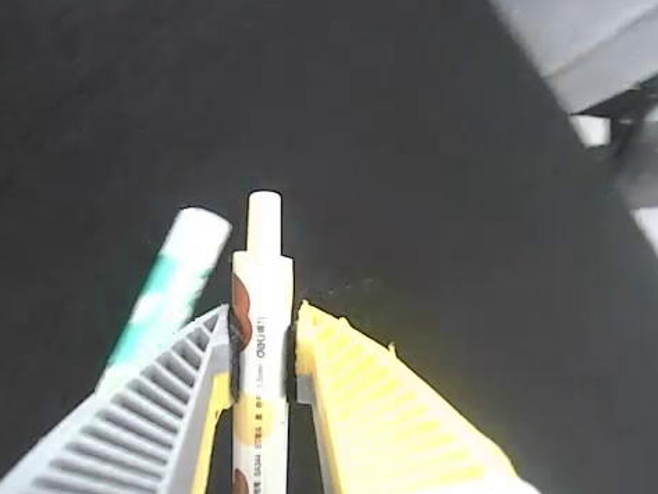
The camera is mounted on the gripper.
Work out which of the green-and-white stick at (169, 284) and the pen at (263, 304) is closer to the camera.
The pen.
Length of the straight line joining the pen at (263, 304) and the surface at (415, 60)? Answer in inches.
About 9.7 in.
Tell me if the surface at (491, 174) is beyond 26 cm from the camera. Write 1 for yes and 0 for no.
1
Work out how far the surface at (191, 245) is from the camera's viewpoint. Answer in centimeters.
About 26.7 cm.
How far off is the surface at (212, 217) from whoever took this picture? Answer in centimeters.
About 27.6 cm.
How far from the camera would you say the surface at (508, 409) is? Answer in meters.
About 0.366 m.
